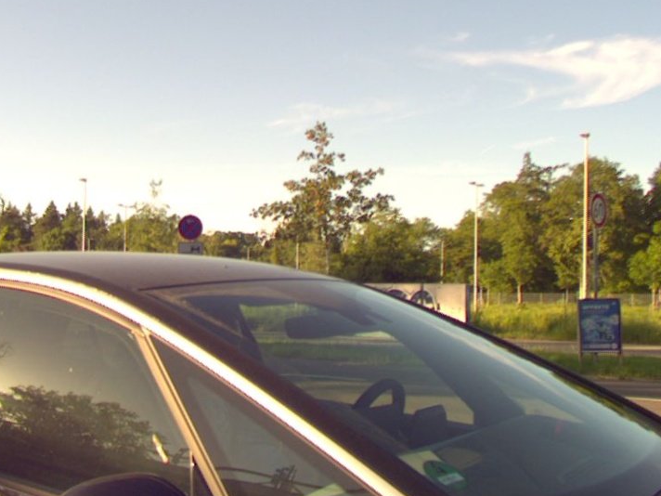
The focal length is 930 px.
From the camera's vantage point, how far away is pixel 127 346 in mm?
2990

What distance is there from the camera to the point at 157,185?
55211mm

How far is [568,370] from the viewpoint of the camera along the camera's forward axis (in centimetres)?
285

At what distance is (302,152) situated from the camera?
3007 centimetres

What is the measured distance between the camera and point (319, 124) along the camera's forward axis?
29736 millimetres

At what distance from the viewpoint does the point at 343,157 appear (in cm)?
3029

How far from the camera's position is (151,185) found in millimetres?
55081

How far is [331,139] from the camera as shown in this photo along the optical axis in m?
29.4
